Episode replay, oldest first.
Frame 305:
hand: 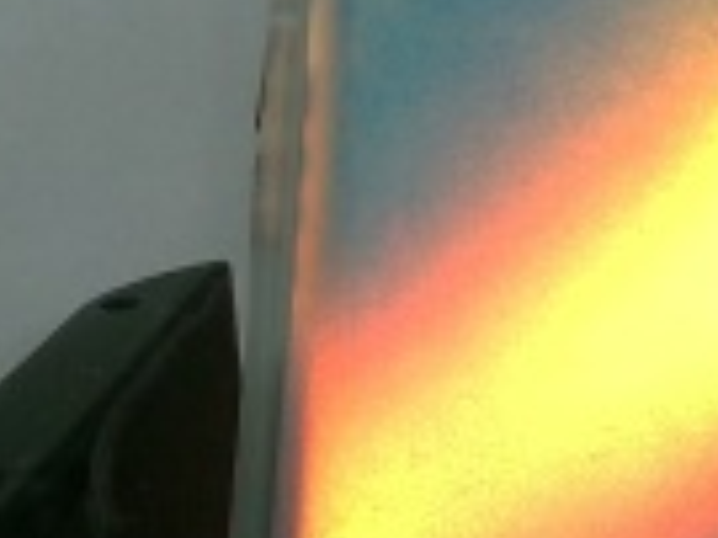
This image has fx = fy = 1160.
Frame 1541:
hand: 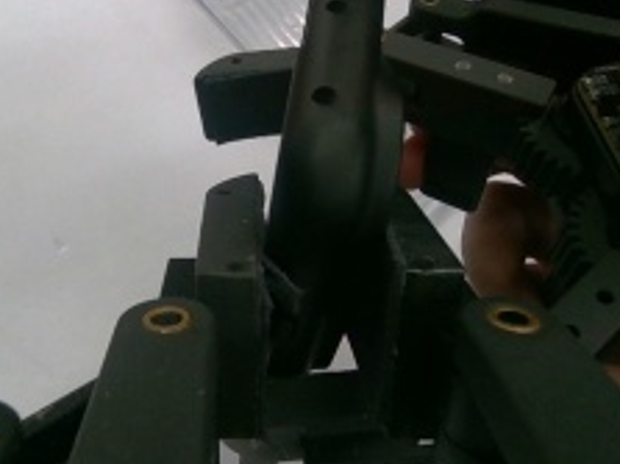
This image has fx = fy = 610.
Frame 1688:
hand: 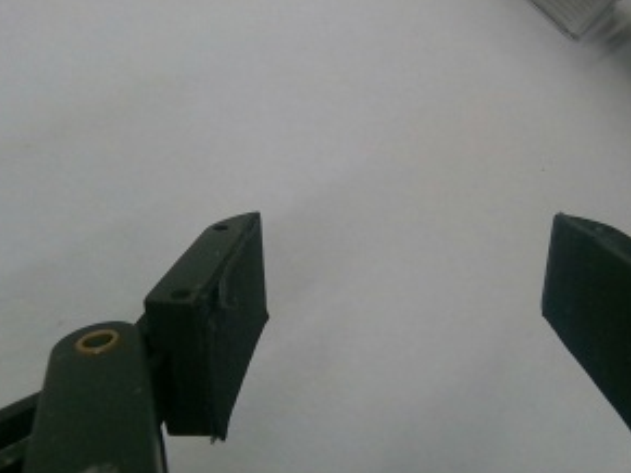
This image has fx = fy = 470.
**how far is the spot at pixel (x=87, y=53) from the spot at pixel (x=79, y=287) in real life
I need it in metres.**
Close to 0.100 m.

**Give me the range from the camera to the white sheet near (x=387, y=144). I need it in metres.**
Somewhere near 0.222 m.

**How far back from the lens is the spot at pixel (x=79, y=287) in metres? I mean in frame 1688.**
Looks like 0.158 m.

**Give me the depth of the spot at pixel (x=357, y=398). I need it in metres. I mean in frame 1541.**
0.090 m, roughly.

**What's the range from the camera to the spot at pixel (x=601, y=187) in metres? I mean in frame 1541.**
Maybe 0.144 m.

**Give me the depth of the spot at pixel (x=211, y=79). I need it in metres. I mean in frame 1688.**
0.210 m from the camera.

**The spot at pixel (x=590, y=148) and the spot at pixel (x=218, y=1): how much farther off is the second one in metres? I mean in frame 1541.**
Roughly 0.209 m.

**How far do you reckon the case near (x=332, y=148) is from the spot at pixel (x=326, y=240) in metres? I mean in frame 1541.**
Around 0.013 m, point to point.

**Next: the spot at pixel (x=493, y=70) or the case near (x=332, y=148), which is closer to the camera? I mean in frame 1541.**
The case near (x=332, y=148).

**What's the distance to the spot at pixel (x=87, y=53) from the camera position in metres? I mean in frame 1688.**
About 0.199 m.

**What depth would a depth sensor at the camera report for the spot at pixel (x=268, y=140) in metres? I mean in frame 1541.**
Estimated at 0.329 m.

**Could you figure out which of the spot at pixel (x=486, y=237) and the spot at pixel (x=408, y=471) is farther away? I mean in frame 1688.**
The spot at pixel (x=486, y=237) lies farther out.

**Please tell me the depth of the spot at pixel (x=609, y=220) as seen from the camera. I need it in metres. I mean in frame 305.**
I'd estimate 0.094 m.

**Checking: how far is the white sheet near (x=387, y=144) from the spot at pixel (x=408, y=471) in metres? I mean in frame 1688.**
Roughly 0.140 m.

